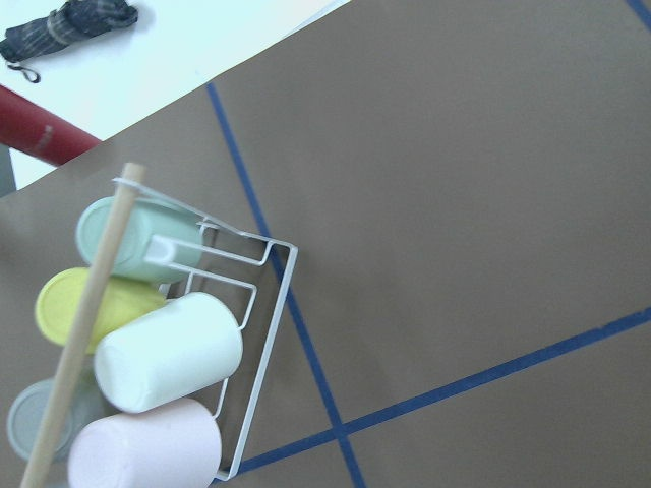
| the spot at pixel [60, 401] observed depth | 306 mm |
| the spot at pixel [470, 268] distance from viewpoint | 413 mm |
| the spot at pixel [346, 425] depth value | 417 mm |
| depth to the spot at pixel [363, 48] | 487 mm |
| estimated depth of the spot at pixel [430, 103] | 454 mm |
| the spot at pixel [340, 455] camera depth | 413 mm |
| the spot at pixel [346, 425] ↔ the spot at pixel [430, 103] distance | 309 mm |
